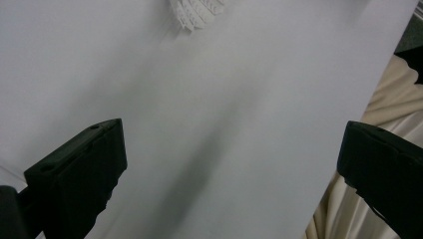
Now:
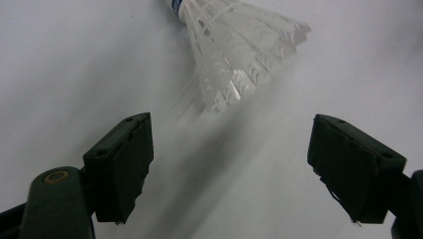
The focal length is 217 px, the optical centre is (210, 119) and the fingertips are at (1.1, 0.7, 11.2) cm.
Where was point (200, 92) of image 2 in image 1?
[175, 21]
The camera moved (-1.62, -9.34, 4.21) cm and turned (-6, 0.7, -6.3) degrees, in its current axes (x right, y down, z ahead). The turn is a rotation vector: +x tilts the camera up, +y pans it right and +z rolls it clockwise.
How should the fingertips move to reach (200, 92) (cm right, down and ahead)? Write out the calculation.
Match in image 1: (175, 21)
Lens distortion: small
Without the rotation = (175, 21) rotated by (6, -0.7, 6.3) degrees = (183, -12)
Parallax in y = -12 - 92 = -104 px
Pixels from centre = -12 - 119 = -131 px
Depth = (focal length · move down - pixels from centre · move ahead) / parallax = (217 · (-9.34) - (-131) · 4.21) / (-104) = (-2026.78 - (-551.51)) / (-104) = -1475.27 / (-104) = 14.2 cm
Right of the camera = (x - centre x) · depth / focal length = (200 - 210) · 14.2 / 217 = -0.7 cm
Down from the camera = (y - centre y) · depth / focal length = (92 - 119) · 14.2 / 217 = -1.8 cm
Offset = (right, down, depth) - fingertips = (-0.7, -1.8, 14.2) - (1.1, 0.7, 11.2) = (-1.8, -2.5, 3.0) cm
Between the fingers? no
